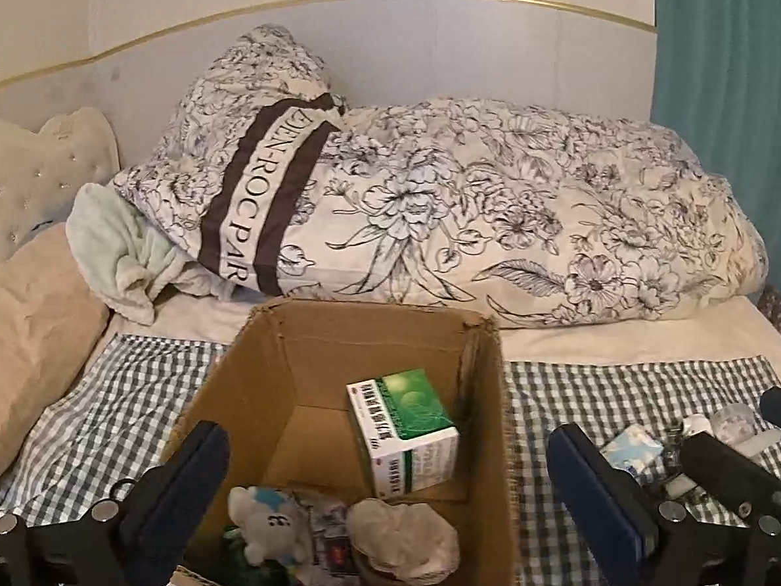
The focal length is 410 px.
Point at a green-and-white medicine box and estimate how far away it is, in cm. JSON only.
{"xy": [408, 433], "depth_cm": 33.1}
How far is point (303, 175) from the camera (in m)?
0.533
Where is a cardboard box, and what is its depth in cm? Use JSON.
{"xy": [276, 391], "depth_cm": 41.0}
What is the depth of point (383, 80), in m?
1.073
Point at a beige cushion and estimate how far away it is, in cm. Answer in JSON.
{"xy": [39, 287], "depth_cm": 49.2}
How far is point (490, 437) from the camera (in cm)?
29.4
